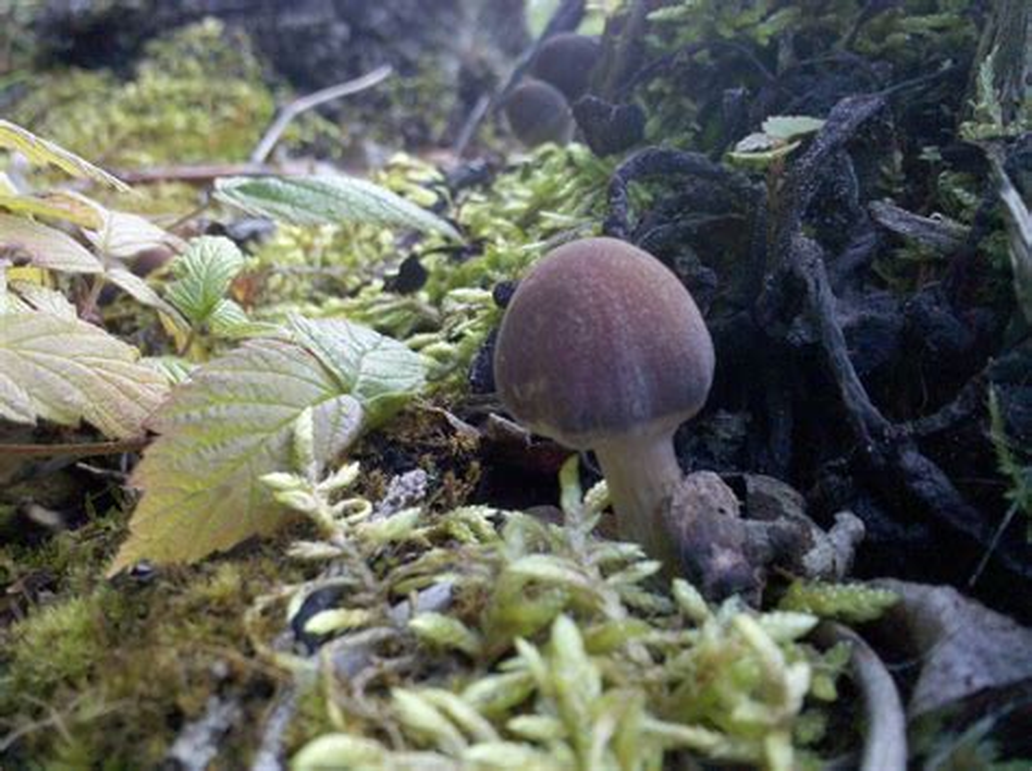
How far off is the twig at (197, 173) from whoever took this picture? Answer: Approx. 344 mm.
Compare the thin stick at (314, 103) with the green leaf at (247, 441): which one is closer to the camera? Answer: The green leaf.
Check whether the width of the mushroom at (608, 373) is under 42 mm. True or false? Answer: True.
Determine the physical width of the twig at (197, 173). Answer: Approx. 5 mm.
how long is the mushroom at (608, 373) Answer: Approx. 44 mm.
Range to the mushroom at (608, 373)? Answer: Approx. 190 mm.
